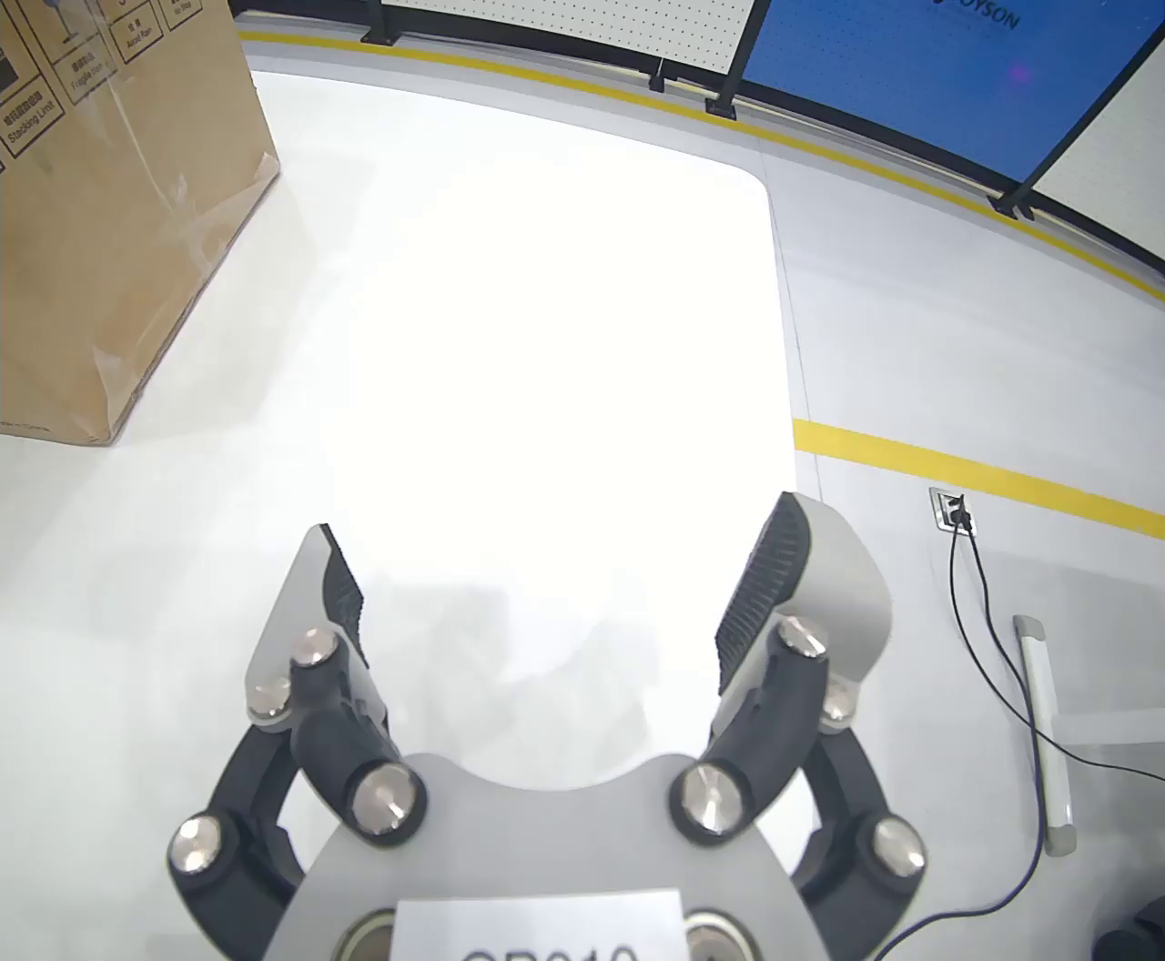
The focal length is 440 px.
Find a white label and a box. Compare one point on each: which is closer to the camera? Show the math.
White label: at (641, 925), depth ≈ 4.6 cm
Box: at (135, 155), depth ≈ 17.9 cm
Depths: 4.6 < 17.9
Answer: white label
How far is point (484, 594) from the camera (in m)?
0.197
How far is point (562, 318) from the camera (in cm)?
27.2
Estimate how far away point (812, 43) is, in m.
1.622
